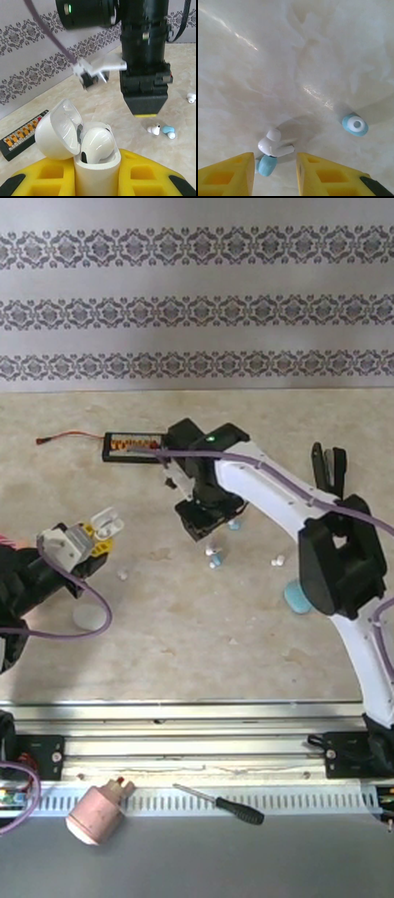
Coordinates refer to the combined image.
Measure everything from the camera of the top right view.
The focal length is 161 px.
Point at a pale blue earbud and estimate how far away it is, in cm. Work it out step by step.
Pixel: (265, 164)
Opposite edges: (263, 175), (267, 155)
Apparent size = √((267 − 263)² + (175 − 155)²) = 20 px
Real size ≈ 1.8 cm
Depth = focal length × real size / apparent size = 161 × 1.8 / 20 = 14.5 cm
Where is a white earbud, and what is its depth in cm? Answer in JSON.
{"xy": [273, 145], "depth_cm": 14.0}
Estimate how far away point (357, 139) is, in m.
0.148
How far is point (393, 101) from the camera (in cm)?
13.6
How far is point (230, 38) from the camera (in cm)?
11.6
